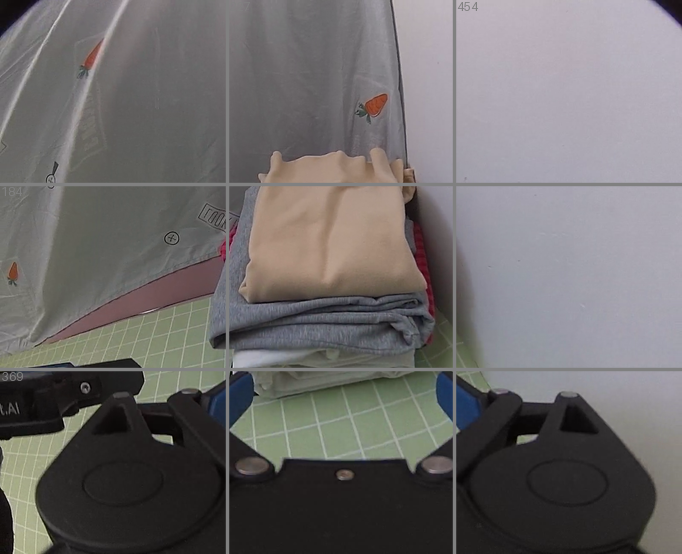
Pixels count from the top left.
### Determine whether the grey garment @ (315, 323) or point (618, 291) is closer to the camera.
Point (618, 291).

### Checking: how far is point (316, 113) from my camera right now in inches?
17.0 in.

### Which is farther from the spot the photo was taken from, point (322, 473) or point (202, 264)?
Point (202, 264).

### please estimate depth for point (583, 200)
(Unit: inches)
7.0 in.

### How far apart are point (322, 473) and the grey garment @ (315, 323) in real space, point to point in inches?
9.4 in.

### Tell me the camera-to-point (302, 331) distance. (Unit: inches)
11.2 in.

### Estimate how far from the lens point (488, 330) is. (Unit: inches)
13.2 in.

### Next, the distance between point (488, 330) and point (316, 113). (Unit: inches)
15.6 in.

